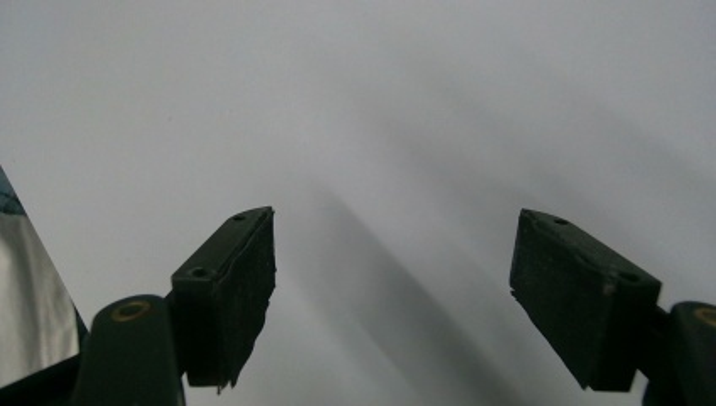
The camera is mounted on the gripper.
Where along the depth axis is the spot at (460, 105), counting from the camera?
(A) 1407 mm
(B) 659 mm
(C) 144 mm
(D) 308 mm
(C)
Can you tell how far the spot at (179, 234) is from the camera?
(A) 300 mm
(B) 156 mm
(B)
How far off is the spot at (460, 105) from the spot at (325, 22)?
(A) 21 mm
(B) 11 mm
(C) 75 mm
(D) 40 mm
(C)
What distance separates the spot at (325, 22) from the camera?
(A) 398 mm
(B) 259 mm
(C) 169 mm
(C)
